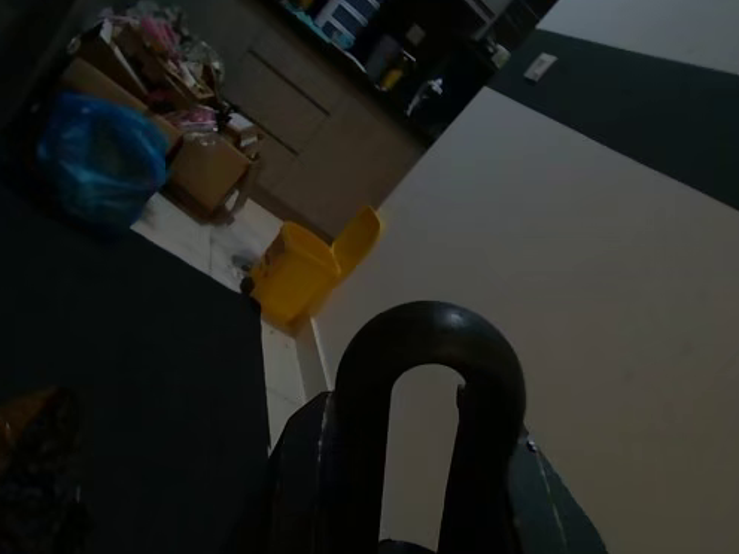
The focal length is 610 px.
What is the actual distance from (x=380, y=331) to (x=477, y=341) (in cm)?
1.3

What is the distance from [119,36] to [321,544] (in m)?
1.827

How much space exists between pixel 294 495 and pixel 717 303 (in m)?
1.019

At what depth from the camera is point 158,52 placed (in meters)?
1.651

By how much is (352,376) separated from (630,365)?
1.014 meters

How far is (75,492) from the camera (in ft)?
2.217

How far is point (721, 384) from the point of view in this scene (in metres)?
0.870

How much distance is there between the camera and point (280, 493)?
73 millimetres

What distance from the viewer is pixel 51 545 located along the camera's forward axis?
0.612 m

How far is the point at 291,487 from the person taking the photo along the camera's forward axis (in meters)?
0.075

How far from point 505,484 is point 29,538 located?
0.693 m

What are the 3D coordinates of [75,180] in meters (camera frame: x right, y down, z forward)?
(-0.729, -0.239, 1.452)

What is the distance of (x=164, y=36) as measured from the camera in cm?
167.2

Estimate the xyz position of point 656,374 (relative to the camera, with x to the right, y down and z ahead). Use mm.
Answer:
(442, 151, 951)

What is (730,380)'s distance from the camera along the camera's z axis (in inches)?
34.09

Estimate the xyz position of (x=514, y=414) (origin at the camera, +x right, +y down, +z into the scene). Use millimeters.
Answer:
(19, 18, 80)

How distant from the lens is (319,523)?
7.0 centimetres
